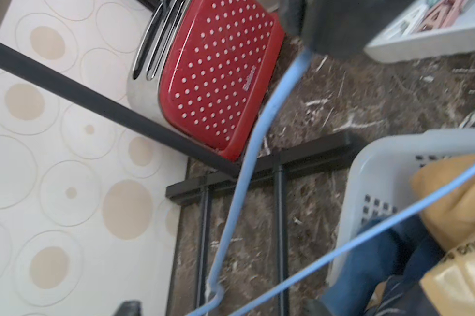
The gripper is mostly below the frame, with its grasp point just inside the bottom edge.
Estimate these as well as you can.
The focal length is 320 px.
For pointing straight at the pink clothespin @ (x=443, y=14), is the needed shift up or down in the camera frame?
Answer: up
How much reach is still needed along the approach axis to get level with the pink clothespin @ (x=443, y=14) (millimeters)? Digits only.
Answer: 350
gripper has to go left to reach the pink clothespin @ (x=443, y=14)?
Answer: No.
